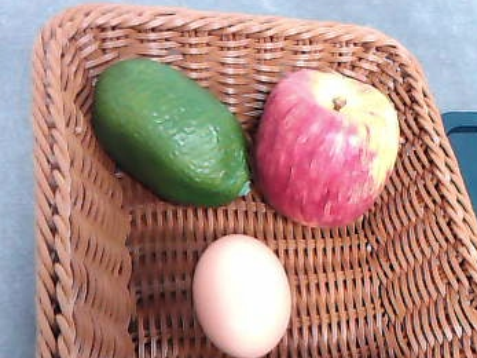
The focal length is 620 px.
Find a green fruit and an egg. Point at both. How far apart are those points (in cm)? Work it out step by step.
Green fruit: pixel (167, 131), depth ≈ 28.5 cm
Egg: pixel (239, 280), depth ≈ 27.3 cm
Offset in the image plane ≈ 7.6 cm
Depth offset = 28.5 - 27.3 = 1.2 cm
Total distance = sqrt(offset in the image plane^2 + depth offset^2) = sqrt(7.6^2 + 1.2^2) = 7.7 cm
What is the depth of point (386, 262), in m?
0.336
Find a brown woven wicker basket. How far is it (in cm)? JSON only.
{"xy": [396, 287], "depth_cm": 32.7}
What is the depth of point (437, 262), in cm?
31.1
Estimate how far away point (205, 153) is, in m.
0.291
